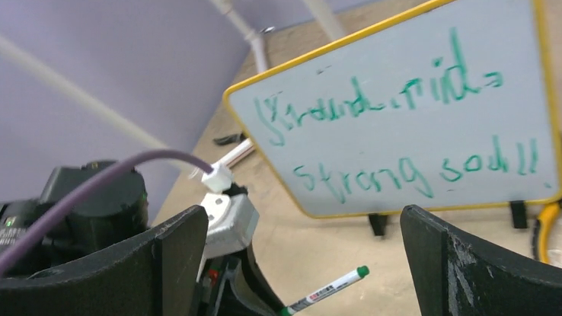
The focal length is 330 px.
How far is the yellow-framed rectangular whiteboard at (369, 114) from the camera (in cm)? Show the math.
Real size: about 29.6 cm
Edges: (246, 132), (552, 89)
Size in pixels = sqrt((552 - 246)^2 + (132 - 89)^2) = 309 px
Distance = focal length * real size / size in pixels = 330 * 29.6 / 309 = 31.6 cm
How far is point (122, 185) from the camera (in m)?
0.25
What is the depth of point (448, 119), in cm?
28.6
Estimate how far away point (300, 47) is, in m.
0.76
